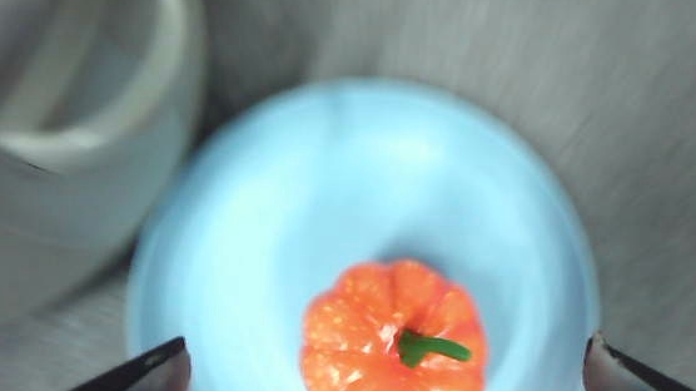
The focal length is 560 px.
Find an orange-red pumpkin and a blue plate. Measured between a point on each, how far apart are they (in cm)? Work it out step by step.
Orange-red pumpkin: pixel (392, 356), depth ≈ 21.0 cm
Blue plate: pixel (255, 208), depth ≈ 27.5 cm
Offset across the image ≈ 8.9 cm
Depth offset = 27.5 - 21.0 = 6.5 cm
Distance = sqrt(offset across the image^2 + depth offset^2) = sqrt(8.9^2 + 6.5^2) = 11.0 cm
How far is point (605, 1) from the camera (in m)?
0.296
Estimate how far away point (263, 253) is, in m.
0.273
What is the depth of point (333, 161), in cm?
27.7
